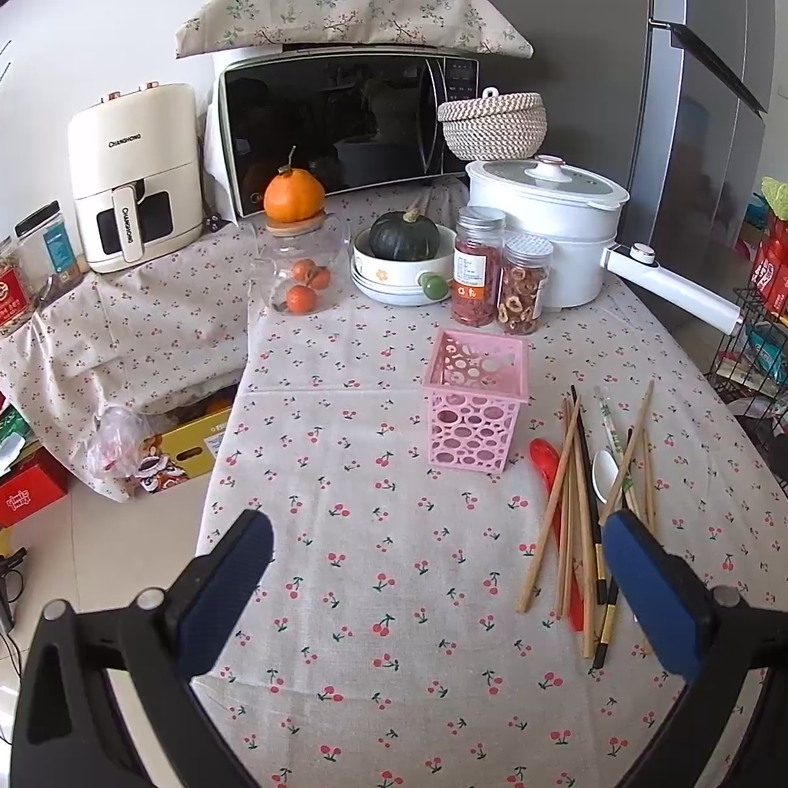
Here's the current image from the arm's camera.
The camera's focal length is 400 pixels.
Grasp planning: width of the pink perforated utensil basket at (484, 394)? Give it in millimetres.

68 mm

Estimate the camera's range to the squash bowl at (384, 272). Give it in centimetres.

48.3 cm

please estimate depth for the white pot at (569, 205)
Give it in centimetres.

40.8 cm

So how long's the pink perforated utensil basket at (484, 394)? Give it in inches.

4.6 in

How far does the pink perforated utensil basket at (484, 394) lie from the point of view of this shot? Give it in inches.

10.8 in

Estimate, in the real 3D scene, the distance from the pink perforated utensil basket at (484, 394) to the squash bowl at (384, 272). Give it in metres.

0.280 m

